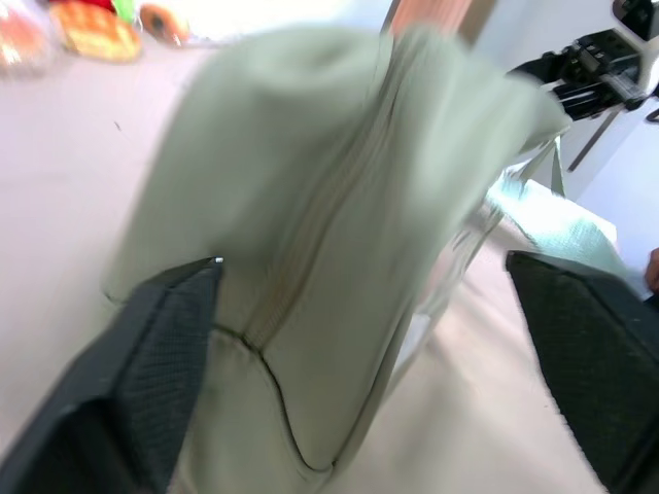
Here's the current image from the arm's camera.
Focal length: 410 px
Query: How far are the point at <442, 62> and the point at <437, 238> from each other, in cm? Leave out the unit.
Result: 4.6
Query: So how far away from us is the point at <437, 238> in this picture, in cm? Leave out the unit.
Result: 8.9
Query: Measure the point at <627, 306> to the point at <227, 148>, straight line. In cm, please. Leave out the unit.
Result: 9.0
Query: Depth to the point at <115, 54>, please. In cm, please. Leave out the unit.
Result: 43.8
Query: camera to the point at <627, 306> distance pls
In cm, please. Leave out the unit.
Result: 6.7
